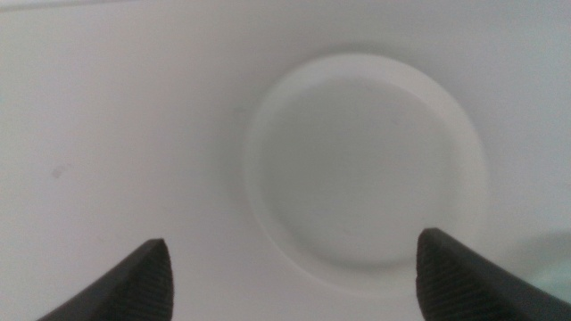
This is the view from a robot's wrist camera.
i need the depth for the spot at pixel (186, 83)
(Unit: mm)
Answer: 345
Between the spot at pixel (335, 85) and the spot at pixel (8, 56), how far is it? (Unit: mm)
Answer: 284
Checking: how far is the spot at pixel (32, 92) from my camera right now? (Unit: mm)
Answer: 339
